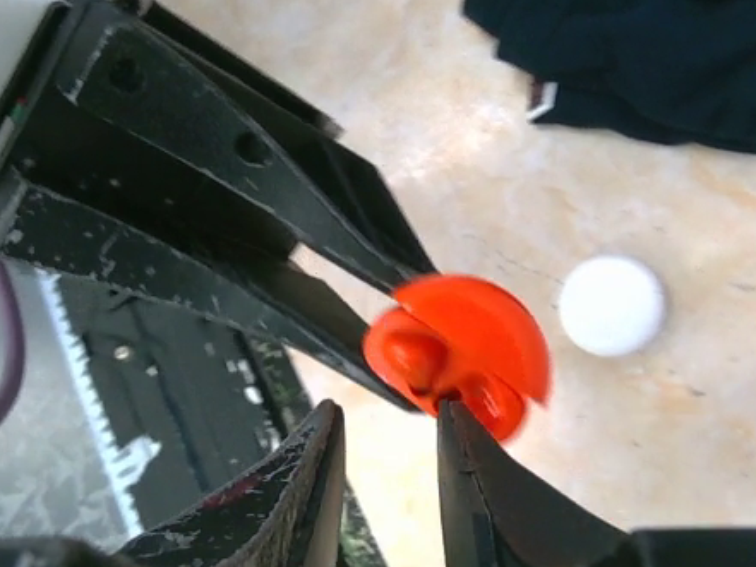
Which way must the camera pan, right or left, for the round white disc to arrive at the middle of the frame?
Answer: right
Which direction, left or right, would you tug the round white disc to get it nearer the middle of the image?
Answer: left
